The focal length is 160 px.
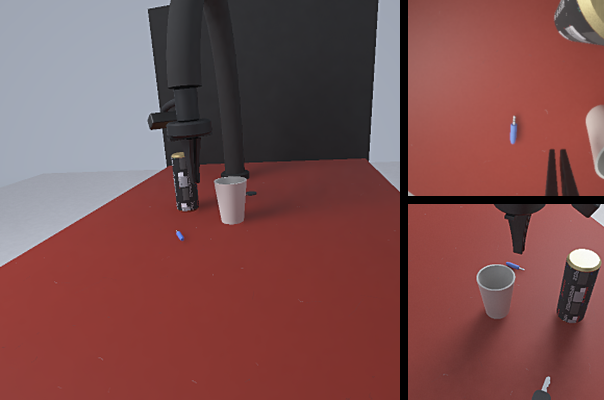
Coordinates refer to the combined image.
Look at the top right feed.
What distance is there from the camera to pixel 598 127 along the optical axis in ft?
0.501

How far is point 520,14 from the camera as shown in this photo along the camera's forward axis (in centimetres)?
17.7

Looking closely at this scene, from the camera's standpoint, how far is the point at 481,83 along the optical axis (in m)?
0.218

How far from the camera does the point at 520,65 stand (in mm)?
200

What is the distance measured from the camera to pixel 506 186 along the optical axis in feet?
0.940

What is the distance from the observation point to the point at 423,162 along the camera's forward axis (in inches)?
12.23

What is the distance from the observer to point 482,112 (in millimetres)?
234

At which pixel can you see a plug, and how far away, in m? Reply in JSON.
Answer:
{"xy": [513, 130], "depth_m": 0.225}

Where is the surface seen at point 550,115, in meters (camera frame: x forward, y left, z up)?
(0.214, -0.061, -0.023)

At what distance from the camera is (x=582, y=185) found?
25.2 centimetres

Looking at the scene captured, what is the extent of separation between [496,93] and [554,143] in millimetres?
113

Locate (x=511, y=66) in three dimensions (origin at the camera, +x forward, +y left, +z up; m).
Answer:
(0.202, -0.007, 0.039)
